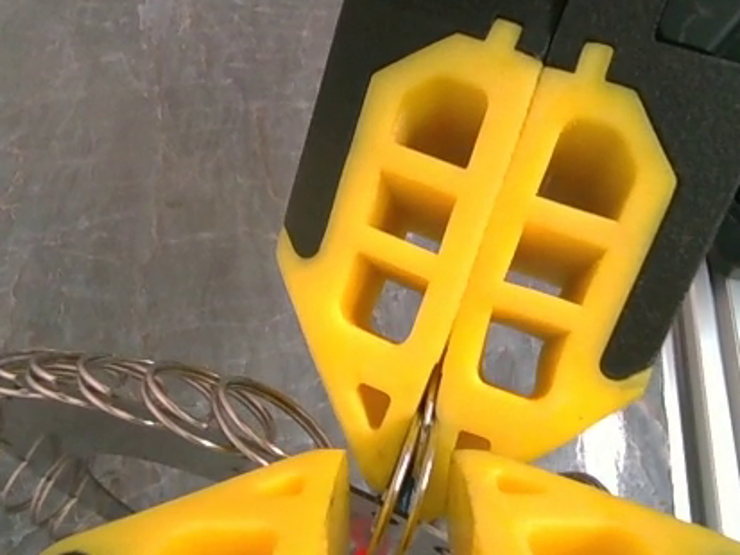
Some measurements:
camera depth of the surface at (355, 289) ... 100 millimetres
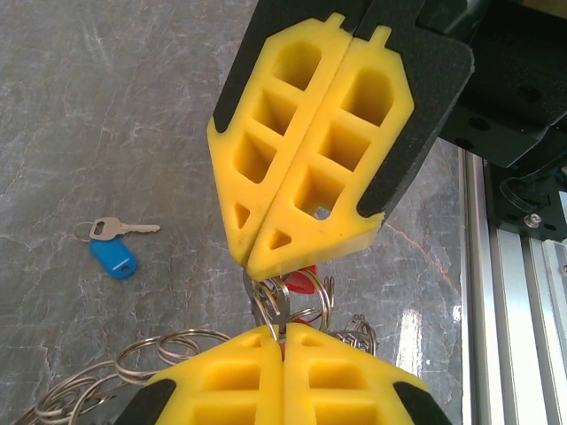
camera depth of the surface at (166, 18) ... 483 millimetres
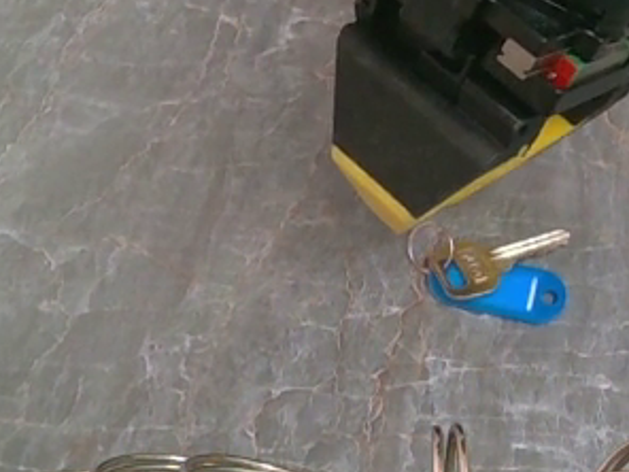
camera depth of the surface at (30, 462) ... 272 millimetres
